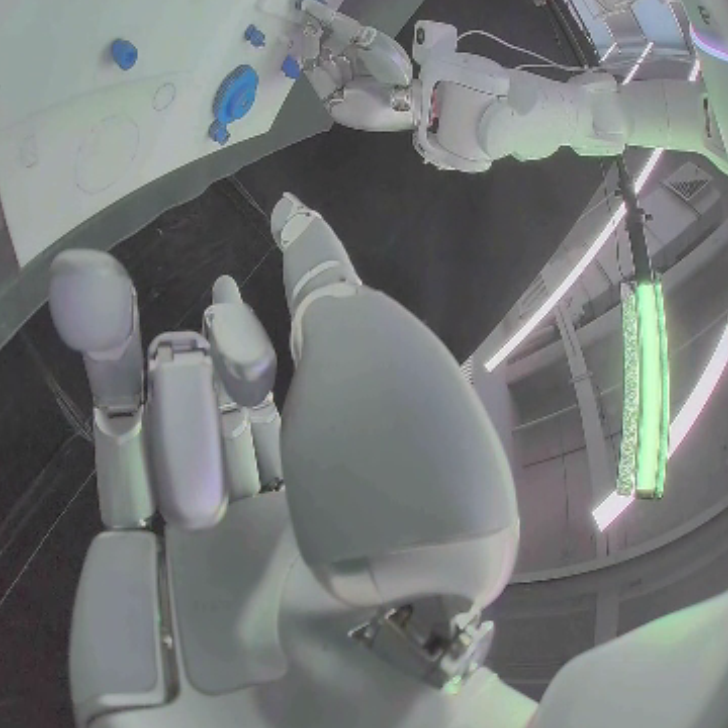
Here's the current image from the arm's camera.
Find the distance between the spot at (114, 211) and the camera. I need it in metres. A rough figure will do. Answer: 0.17 meters
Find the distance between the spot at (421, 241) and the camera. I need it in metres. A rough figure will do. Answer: 1.09 meters
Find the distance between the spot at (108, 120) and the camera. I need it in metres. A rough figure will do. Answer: 0.10 meters
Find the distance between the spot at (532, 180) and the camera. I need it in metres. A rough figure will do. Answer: 1.01 meters
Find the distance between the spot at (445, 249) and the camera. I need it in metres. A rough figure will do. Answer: 1.11 meters
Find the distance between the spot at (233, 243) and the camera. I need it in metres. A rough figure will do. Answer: 0.78 meters
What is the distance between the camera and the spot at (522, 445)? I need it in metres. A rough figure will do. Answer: 2.82 meters
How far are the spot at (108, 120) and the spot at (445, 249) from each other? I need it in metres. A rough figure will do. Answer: 1.17 meters
